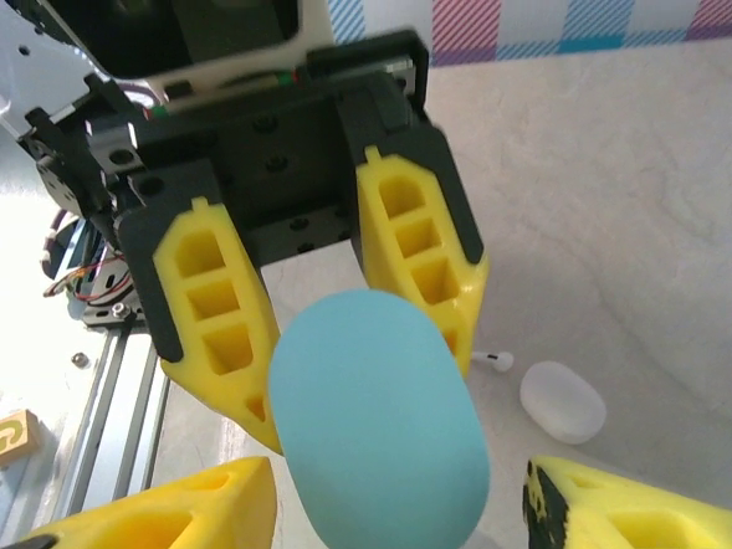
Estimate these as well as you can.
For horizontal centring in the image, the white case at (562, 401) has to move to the left.
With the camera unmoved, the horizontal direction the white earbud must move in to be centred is left.
